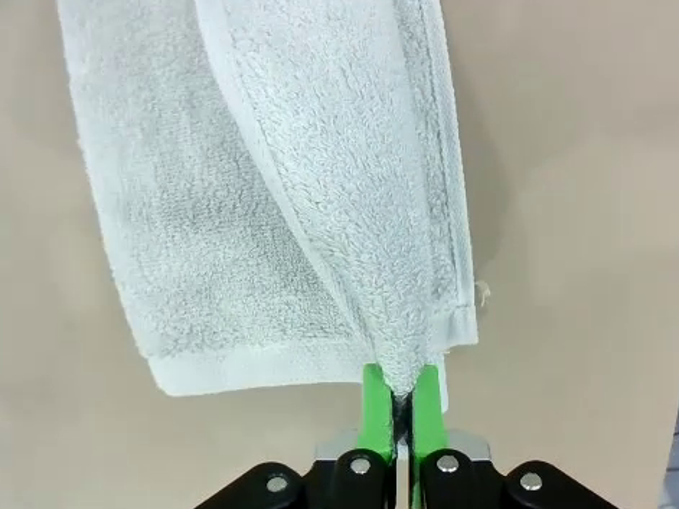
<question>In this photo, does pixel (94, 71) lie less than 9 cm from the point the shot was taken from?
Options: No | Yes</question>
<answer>No</answer>
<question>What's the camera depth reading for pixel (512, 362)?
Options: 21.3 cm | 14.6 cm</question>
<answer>21.3 cm</answer>
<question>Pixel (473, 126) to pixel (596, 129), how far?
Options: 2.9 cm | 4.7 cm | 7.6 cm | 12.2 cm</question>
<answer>4.7 cm</answer>
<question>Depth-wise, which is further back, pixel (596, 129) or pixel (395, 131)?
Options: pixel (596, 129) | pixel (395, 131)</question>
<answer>pixel (596, 129)</answer>
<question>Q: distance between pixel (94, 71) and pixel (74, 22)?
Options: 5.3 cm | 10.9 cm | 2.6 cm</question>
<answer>2.6 cm</answer>
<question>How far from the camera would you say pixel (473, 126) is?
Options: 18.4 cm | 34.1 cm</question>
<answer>18.4 cm</answer>
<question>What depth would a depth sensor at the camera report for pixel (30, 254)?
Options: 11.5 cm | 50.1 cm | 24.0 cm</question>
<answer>24.0 cm</answer>
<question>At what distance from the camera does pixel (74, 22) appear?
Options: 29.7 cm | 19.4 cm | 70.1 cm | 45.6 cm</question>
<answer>19.4 cm</answer>
